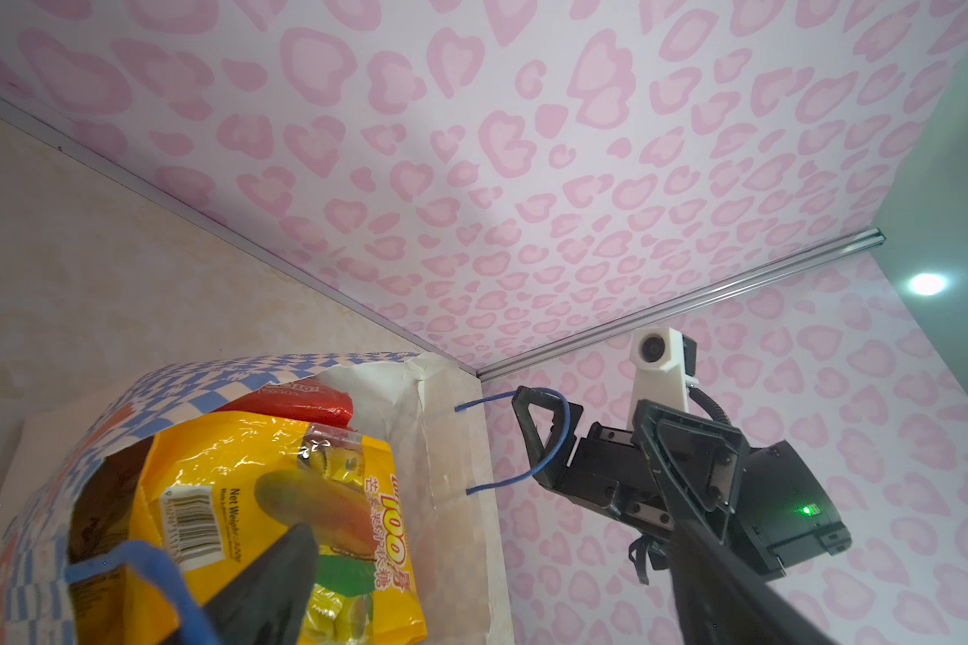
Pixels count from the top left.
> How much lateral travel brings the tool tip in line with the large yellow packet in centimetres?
13.5 centimeters left.
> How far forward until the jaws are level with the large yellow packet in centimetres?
8.8 centimeters or so.
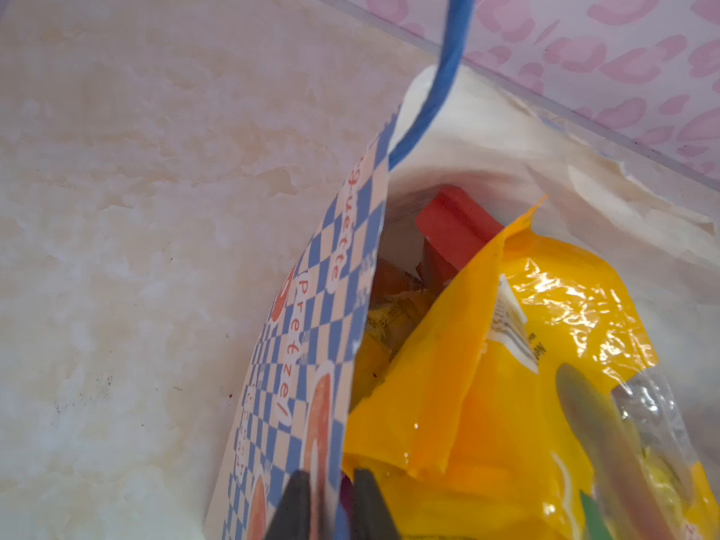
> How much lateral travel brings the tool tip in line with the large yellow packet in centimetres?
6.1 centimeters right.
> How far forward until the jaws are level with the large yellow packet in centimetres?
2.5 centimeters or so.
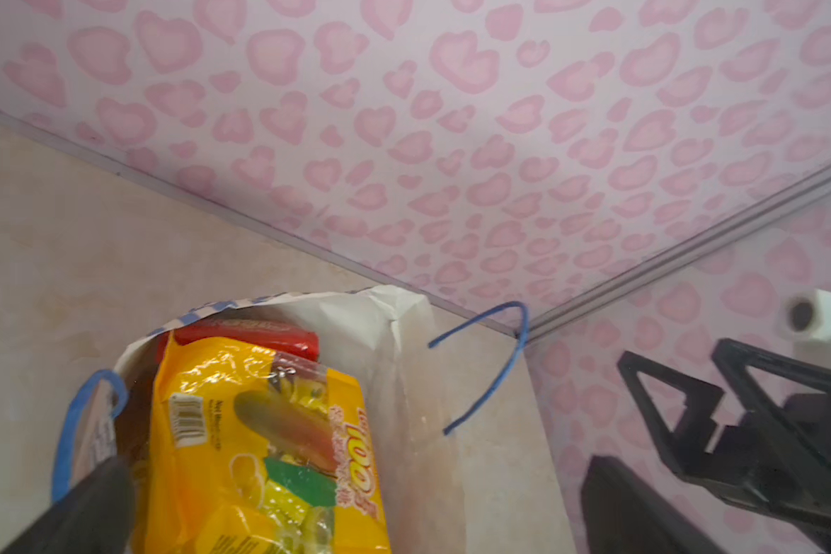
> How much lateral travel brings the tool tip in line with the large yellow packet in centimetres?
5.2 centimeters left.
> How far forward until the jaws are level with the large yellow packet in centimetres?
12.7 centimeters or so.
